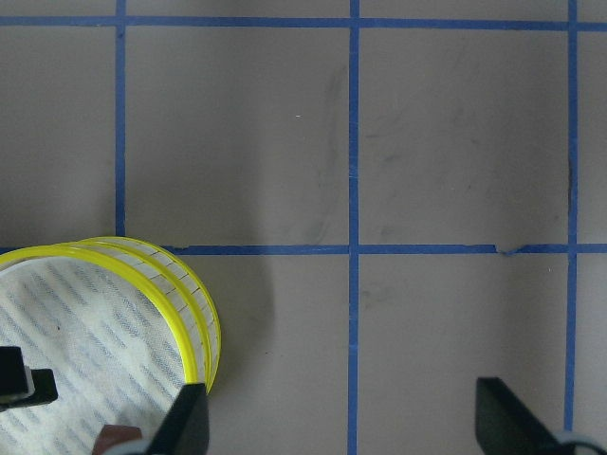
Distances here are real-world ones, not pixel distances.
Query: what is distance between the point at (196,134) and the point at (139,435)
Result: 286 millimetres
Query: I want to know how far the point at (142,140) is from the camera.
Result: 453 millimetres
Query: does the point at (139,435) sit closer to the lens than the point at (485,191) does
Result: yes
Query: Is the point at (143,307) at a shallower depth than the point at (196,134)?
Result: yes
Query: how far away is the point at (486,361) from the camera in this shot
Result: 472 millimetres
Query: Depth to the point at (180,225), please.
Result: 457 millimetres
